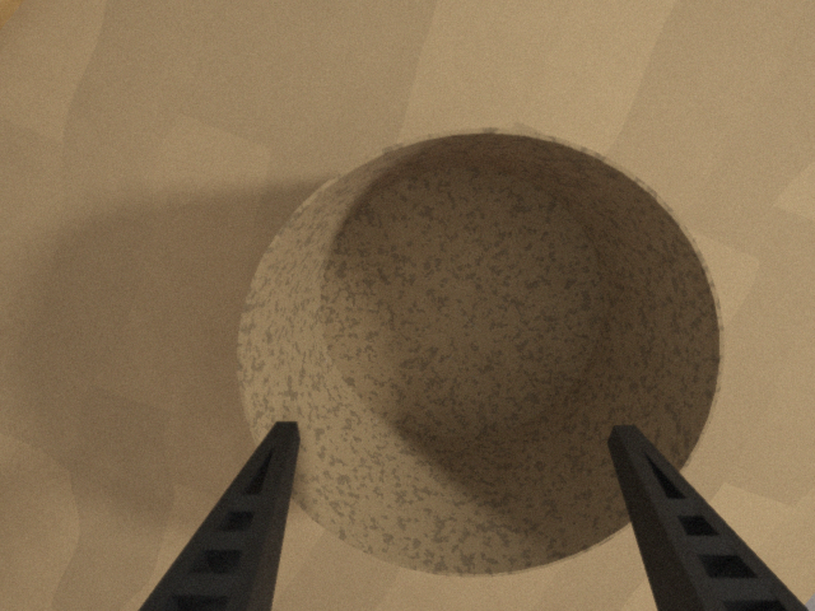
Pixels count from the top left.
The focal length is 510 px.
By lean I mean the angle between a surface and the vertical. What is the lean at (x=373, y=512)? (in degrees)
About 8°
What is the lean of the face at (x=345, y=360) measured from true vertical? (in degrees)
About 90°
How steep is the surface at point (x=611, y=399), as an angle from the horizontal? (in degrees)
About 82°
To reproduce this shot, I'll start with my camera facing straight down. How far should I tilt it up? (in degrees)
About 16°
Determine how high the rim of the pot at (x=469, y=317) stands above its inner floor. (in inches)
About 2 in
